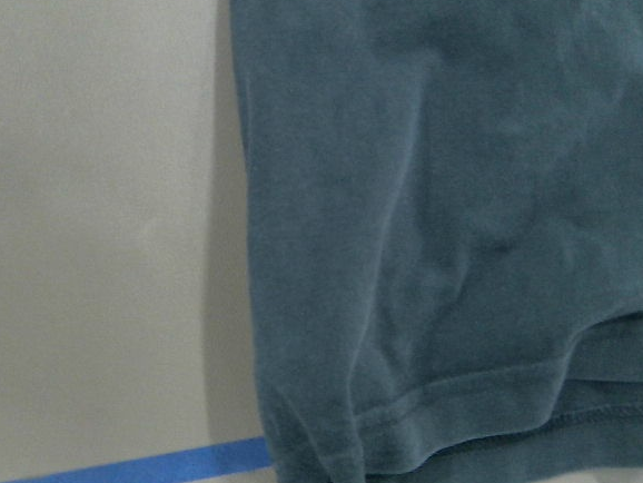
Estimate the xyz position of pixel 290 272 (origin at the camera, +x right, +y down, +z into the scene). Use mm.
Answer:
(-10, 10, 166)

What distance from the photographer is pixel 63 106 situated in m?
0.168

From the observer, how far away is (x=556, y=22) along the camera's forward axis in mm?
198

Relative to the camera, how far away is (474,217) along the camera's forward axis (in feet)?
0.602

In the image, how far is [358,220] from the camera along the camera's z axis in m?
0.171

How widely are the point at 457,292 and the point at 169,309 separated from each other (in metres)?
0.098

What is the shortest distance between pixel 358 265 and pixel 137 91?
9.4 centimetres

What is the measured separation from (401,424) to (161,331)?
83 millimetres

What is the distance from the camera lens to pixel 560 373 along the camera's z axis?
181mm

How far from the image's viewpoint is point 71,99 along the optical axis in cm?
16.8

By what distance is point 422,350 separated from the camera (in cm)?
17.7

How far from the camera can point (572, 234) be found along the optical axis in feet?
0.624

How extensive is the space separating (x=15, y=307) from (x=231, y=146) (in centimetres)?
8.6

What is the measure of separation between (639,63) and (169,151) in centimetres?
18.2

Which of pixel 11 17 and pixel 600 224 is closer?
pixel 11 17

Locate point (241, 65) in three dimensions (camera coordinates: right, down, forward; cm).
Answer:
(-2.7, -6.0, 17.5)

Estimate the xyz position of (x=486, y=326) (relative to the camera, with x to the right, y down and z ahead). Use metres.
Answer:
(0.057, 0.029, 0.180)

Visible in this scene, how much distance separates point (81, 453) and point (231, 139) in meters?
0.111

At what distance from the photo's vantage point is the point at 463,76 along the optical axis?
0.189 meters

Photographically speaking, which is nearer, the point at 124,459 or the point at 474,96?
the point at 124,459
